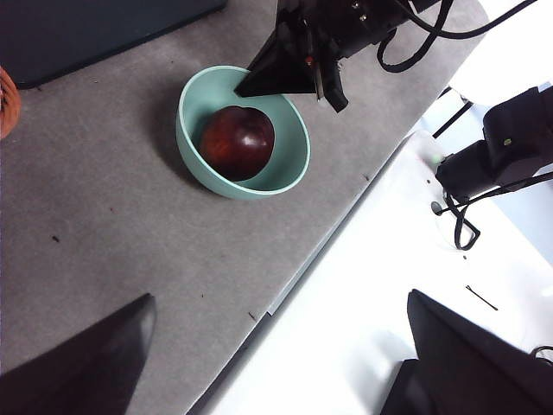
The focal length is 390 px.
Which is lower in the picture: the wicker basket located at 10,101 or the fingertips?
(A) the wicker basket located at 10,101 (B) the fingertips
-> B
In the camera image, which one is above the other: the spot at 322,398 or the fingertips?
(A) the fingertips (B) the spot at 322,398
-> A
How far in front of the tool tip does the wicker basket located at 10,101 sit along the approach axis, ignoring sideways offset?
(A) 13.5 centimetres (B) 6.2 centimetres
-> A
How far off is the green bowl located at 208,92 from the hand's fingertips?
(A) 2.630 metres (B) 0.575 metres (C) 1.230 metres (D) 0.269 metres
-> D
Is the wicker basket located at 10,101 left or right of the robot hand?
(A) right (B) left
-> B
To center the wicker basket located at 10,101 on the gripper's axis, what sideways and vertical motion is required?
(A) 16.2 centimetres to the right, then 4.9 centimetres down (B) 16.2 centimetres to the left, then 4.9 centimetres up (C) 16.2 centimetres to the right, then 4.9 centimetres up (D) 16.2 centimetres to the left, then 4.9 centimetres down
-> B
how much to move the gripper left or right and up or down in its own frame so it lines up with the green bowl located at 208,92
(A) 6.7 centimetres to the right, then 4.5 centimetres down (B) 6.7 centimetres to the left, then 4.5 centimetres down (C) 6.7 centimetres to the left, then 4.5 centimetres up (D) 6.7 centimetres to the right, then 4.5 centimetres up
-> C
